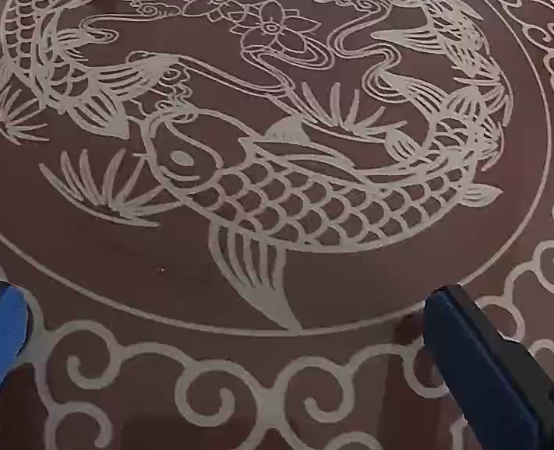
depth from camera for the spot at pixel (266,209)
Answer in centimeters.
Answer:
13.6 centimeters
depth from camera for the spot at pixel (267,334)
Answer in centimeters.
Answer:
11.9 centimeters
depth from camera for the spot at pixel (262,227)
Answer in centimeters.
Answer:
13.3 centimeters
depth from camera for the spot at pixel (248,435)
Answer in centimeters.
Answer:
10.7 centimeters
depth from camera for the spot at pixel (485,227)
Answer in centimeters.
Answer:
14.1 centimeters
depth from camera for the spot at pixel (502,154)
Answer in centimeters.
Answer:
15.6 centimeters
